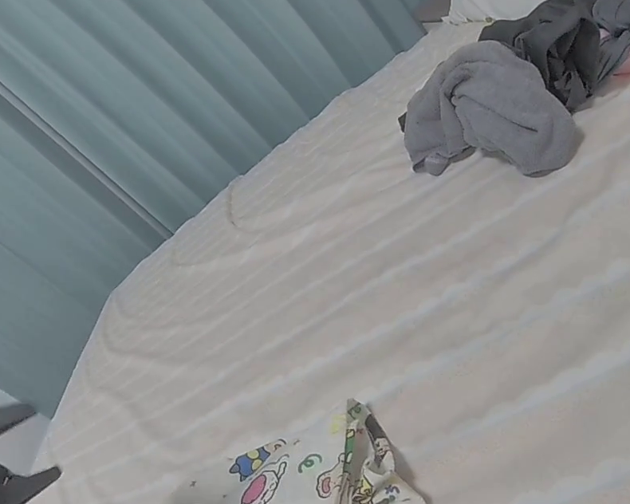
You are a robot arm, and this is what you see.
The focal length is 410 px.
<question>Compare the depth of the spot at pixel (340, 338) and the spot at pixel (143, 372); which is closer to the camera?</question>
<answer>the spot at pixel (340, 338)</answer>
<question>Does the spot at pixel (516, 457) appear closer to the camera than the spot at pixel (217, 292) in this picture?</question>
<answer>yes</answer>
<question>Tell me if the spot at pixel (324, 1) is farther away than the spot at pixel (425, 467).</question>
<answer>yes</answer>
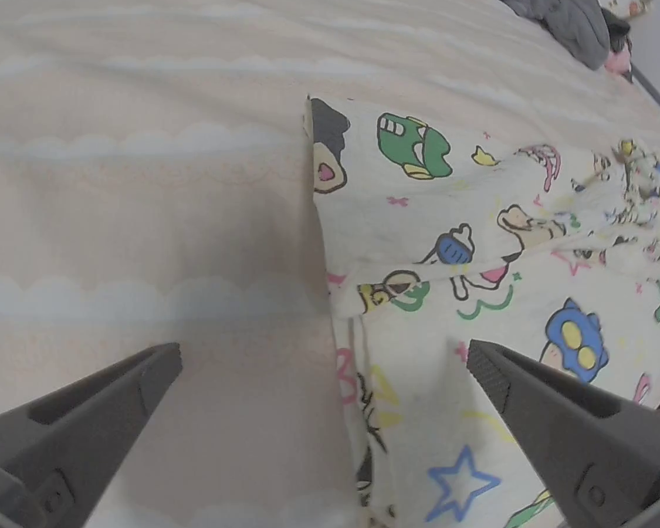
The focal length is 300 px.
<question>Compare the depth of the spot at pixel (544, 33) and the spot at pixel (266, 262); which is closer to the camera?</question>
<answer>the spot at pixel (266, 262)</answer>
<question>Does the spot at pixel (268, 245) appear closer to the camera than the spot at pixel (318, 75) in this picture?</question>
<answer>yes</answer>
